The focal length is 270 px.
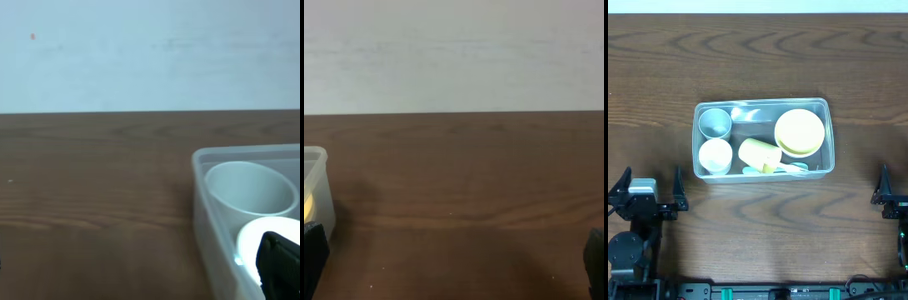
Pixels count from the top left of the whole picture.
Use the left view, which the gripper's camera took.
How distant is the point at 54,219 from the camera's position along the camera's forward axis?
12.90 inches

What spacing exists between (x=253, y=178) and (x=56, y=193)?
0.825 feet

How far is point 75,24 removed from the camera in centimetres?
49.9

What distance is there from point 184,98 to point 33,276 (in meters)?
0.44

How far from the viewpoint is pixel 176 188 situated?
387 millimetres

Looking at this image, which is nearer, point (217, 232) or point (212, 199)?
point (217, 232)

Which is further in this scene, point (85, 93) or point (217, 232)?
point (85, 93)

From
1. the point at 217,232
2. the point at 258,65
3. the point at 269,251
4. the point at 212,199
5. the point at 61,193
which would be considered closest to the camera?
the point at 269,251

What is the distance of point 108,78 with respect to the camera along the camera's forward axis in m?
0.55

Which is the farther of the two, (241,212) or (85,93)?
(85,93)

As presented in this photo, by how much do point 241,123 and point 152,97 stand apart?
19.0 cm

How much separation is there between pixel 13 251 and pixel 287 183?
0.948 feet

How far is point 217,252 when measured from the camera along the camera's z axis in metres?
0.20

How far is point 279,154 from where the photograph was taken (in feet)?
1.01

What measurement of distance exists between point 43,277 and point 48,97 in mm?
407

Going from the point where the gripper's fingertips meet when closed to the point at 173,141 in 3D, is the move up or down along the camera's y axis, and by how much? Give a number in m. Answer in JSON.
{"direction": "up", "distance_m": 0.050}

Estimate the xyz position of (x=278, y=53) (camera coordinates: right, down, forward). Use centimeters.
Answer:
(25.2, -19.0, 55.4)

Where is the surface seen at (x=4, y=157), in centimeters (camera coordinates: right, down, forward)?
(-24.8, 1.3, 44.0)

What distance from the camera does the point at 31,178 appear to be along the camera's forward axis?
15.52 inches

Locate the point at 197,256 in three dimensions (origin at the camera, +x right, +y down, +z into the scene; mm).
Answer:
(50, 113, 293)

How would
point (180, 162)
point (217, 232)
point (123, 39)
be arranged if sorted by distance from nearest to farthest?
1. point (217, 232)
2. point (180, 162)
3. point (123, 39)

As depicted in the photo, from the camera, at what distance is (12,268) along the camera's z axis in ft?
0.88

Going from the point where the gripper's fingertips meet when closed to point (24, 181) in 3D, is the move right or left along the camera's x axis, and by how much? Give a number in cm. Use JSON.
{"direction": "left", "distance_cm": 17.8}

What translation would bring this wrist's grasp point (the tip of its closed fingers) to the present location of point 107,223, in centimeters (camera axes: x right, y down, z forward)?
(-4.3, 5.6, 23.2)

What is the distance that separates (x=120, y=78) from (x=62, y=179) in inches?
10.17

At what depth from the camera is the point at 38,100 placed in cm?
57.3

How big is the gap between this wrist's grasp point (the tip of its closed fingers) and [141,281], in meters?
0.20
